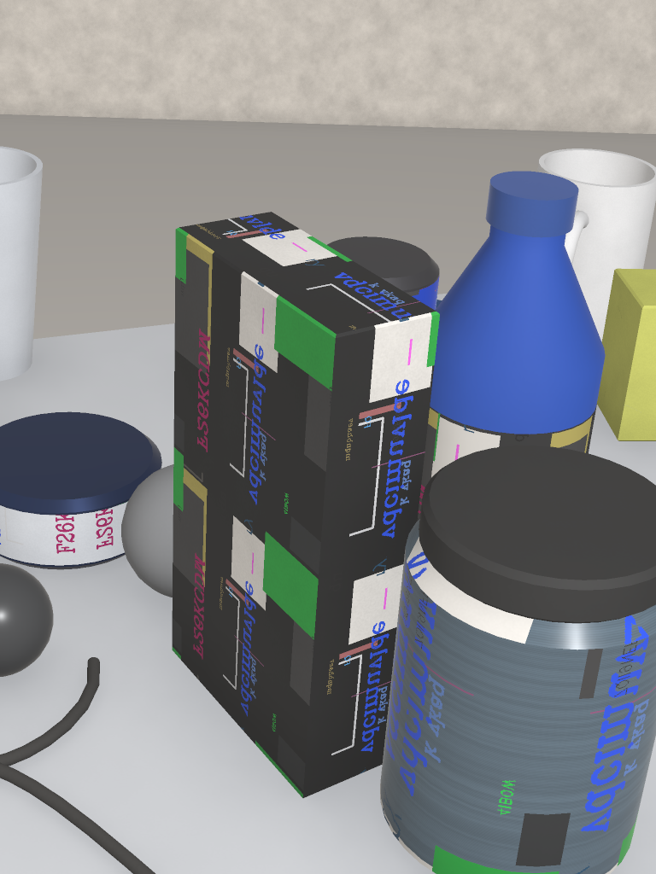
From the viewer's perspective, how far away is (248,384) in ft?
1.463

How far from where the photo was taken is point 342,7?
364.1 centimetres

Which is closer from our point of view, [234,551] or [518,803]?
[518,803]

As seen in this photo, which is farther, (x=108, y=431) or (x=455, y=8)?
(x=455, y=8)

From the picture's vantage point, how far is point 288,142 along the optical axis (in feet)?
11.899

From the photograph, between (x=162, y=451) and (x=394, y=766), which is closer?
(x=394, y=766)

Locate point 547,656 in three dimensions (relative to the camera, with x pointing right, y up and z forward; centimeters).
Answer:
(6.2, -6.2, 39.5)

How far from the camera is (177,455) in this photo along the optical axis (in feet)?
1.652

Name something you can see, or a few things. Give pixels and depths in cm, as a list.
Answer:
- can [68, 487]: 58.5 cm

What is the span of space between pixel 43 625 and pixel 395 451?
16.7 cm

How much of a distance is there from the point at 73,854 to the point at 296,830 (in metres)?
0.074

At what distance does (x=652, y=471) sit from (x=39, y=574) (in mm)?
308

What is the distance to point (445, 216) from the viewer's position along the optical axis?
3206 millimetres

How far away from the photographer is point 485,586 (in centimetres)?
39.6

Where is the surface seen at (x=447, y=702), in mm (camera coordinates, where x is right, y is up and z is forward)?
(36, -80, 418)

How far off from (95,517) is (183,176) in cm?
284.7

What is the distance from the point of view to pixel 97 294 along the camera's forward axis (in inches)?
106.15

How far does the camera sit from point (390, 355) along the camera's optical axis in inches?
16.21
